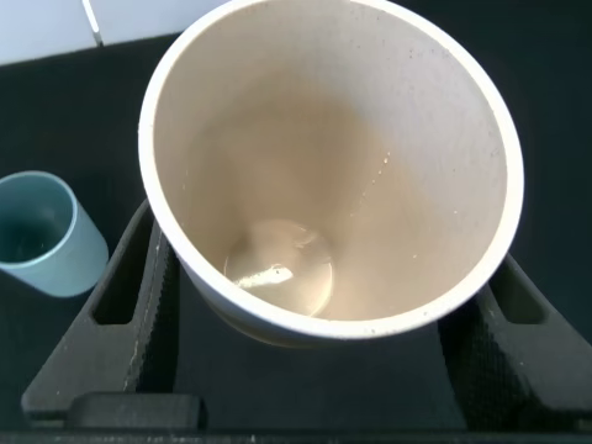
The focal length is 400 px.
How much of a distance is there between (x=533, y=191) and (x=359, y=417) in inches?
11.99

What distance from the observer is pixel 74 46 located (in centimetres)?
44.0

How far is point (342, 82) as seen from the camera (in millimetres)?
112

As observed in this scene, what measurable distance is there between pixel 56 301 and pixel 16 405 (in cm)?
8.4

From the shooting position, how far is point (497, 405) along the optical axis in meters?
0.080

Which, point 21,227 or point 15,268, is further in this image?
point 21,227

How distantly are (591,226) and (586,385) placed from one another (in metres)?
0.448

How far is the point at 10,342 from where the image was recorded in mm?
312

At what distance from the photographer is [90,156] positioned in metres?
0.394

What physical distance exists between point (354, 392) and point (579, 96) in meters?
0.464

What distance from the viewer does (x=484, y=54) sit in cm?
52.9

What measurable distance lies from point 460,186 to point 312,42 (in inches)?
2.02

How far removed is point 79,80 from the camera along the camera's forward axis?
430 mm

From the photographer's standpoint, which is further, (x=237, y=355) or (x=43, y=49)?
(x=43, y=49)

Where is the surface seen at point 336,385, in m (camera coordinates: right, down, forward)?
(0.033, 0.135, 0.333)

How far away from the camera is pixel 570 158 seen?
0.475 m

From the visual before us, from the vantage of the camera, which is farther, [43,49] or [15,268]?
[43,49]

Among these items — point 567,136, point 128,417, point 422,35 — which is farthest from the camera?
point 567,136

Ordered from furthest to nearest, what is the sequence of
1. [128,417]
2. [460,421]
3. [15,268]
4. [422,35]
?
[460,421], [15,268], [422,35], [128,417]

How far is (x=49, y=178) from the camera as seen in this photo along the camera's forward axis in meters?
0.267

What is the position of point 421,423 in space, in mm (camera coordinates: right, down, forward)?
(101, 163, 330)

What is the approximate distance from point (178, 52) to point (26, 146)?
40.3 centimetres

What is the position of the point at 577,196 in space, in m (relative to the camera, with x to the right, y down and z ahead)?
(0.303, -0.027, 0.453)
